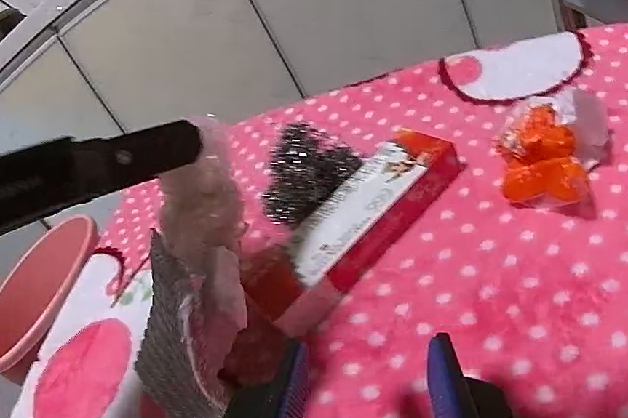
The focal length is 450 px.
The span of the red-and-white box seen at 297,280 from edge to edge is 0.041 m.
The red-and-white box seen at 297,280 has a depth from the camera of 0.213 m.
